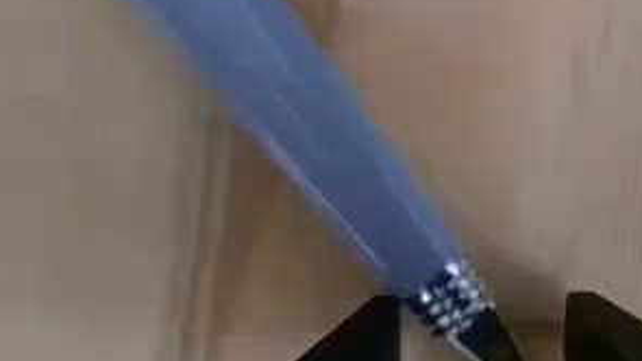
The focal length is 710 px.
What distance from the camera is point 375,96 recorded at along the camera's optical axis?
0.338 feet

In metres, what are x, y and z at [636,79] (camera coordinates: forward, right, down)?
(0.097, 0.046, -0.015)

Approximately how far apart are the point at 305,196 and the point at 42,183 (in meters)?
0.039

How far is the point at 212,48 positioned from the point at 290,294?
3.8 cm

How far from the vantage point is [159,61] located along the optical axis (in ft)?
0.349

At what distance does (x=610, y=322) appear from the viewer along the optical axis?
0.285 ft

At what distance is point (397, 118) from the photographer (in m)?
0.103

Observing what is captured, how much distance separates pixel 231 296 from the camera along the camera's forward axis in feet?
0.363

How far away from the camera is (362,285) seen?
108mm

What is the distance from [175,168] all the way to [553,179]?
56mm

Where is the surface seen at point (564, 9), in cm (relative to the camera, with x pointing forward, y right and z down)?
(9.7, 3.5, -2.4)

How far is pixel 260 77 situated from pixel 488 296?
46 millimetres

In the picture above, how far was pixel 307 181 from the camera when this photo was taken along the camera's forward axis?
10.3 centimetres

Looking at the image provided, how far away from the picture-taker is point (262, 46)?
0.329ft

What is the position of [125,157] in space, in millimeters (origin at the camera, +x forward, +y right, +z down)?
(109, -28, -3)

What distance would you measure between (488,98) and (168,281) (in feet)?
0.182

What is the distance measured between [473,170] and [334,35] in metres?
0.028

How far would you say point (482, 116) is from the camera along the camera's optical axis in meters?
0.101
